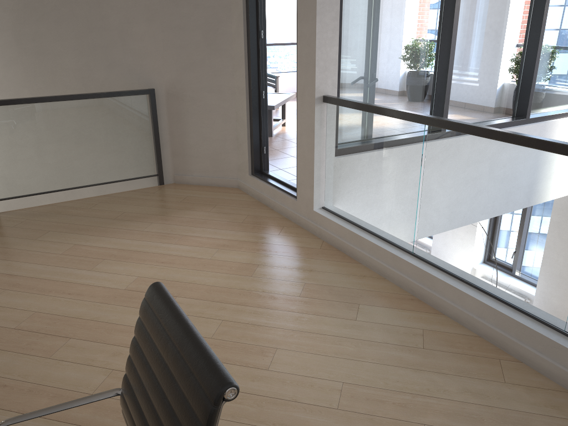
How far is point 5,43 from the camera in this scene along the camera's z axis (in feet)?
17.1

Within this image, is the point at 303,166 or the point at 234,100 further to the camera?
the point at 234,100

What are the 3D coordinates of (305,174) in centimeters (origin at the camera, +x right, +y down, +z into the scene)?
(17, -31, 396)

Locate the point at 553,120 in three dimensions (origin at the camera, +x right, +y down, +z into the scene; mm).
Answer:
(2919, -1005, 5321)

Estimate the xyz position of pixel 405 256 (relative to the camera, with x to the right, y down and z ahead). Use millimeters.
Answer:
(779, 280, 3163)

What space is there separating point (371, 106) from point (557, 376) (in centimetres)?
186

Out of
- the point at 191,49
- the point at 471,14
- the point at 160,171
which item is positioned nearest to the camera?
the point at 471,14

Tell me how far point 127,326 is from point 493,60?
410cm

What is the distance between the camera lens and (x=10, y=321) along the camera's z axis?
9.38 ft

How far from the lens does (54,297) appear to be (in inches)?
123

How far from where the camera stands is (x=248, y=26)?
4367 mm

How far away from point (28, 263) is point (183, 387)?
3.03 metres

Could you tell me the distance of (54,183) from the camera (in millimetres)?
4703

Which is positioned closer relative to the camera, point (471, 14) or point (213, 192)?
point (471, 14)

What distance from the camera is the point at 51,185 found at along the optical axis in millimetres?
4699

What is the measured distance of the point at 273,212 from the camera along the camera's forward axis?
4.47 meters

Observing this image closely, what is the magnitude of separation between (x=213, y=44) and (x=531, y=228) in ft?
11.1

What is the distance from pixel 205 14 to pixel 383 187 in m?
2.54

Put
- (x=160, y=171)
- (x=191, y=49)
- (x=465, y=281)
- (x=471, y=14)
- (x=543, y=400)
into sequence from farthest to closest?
1. (x=160, y=171)
2. (x=191, y=49)
3. (x=471, y=14)
4. (x=465, y=281)
5. (x=543, y=400)

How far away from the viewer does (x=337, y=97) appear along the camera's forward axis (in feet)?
11.6

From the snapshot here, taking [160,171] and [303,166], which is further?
[160,171]

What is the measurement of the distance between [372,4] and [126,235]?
8.79 feet

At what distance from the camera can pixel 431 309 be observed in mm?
2942
